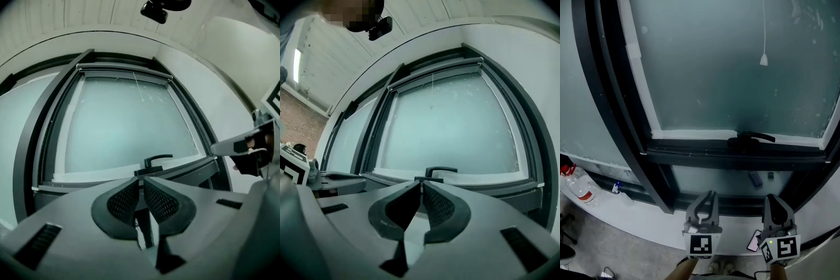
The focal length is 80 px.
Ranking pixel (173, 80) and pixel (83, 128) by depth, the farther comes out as pixel (173, 80).
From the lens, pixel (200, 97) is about 0.474 m away.
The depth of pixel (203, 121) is 0.453 m.
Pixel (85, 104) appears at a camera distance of 0.423 m.
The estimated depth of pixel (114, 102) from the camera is 0.487 m.
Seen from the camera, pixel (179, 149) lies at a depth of 0.461 m.
